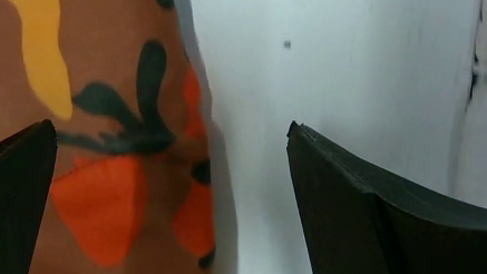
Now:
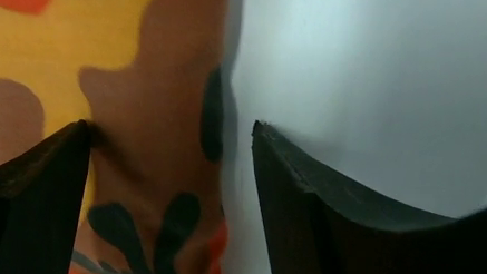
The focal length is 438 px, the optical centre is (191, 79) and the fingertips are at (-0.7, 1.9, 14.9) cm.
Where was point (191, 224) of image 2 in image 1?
[161, 68]
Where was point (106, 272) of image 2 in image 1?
[108, 144]
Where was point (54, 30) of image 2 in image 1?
out of view
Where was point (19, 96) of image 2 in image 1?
[0, 5]
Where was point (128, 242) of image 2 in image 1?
[114, 105]
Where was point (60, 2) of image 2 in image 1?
out of view
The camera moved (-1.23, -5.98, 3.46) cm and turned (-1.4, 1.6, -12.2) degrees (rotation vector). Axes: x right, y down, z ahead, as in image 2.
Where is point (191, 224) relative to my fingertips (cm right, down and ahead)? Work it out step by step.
Same point in image 1: (161, 68)
Lens distortion: small
Corrected for the turn = (161, 68) rotated by (1.4, -1.6, 12.2) degrees = (153, 50)
Parallax in y = 50 − 224 = -174 px
Pixels from centre = 50 − 79 = -29 px
Depth = (focal length × move down − pixels from centre × move ahead) / parallax = (438 × (-5.98) − (-29) × 3.46) / (-174) = (-2619.24 − (-100.34)) / (-174) = -2518.9 / (-174) = 14.5 cm
Right of the camera = (x − centre x) × depth / focal length = (191 − 191) × 14.5 / 438 = 0.0 cm
Down from the camera = (y − centre y) × depth / focal length = (224 − 79) × 14.5 / 438 = 4.8 cm
Offset = (right, down, depth) − fingertips = (0.0, 4.8, 14.5) − (-0.7, 1.9, 14.9) = (0.7, 2.9, -0.4) cm
Between the fingers? maybe
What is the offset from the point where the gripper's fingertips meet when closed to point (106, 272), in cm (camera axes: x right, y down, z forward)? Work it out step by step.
Same point in image 1: (108, 144)
Lens distortion: small
Corrected for the turn = (108, 144) rotated by (1.4, -1.6, 12.2) degrees = (85, 113)
Parallax in y = 113 − 272 = -159 px
Pixels from centre = 113 − 79 = 34 px
Depth = (focal length × move down − pixels from centre × move ahead) / parallax = (438 × (-5.98) − 34 × 3.46) / (-159) = (-2619.24 − 117.64) / (-159) = -2736.88 / (-159) = 17.2 cm
Right of the camera = (x − centre x) × depth / focal length = (106 − 191) × 17.2 / 438 = -3.3 cm
Down from the camera = (y − centre y) × depth / focal length = (272 − 79) × 17.2 / 438 = 7.6 cm
Offset = (right, down, depth) − fingertips = (-3.3, 7.6, 17.2) − (-0.7, 1.9, 14.9) = (-2.6, 5.7, 2.3) cm
Between the fingers? no
